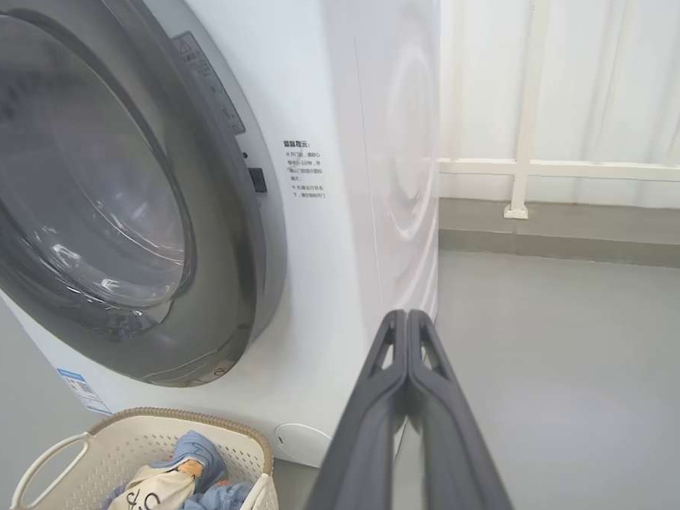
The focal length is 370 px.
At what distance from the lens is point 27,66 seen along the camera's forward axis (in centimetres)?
39.8

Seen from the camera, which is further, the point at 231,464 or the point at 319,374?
the point at 231,464

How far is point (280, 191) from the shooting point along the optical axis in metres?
0.343

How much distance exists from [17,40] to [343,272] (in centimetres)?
35.6

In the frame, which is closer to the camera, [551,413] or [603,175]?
[551,413]

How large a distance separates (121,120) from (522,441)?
683 mm

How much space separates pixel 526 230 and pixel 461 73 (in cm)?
50.3

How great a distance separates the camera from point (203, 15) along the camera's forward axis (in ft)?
0.948

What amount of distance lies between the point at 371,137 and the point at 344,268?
119mm

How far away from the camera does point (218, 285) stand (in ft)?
1.167

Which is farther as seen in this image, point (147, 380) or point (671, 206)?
point (671, 206)

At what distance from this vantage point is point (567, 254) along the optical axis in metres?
1.018

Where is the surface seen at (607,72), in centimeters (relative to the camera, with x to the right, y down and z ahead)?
(71.8, -49.9, 94.5)

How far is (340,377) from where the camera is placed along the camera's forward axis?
1.377 ft

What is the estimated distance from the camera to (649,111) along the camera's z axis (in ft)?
3.072

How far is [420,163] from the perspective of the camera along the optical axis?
52.5 cm

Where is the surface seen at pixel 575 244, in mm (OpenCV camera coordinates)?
(677, -34, 1000)

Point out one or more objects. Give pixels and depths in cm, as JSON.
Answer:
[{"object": "low grey kerb", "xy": [668, 243], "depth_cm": 90.3}, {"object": "white railing", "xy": [638, 171], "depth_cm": 97.6}]
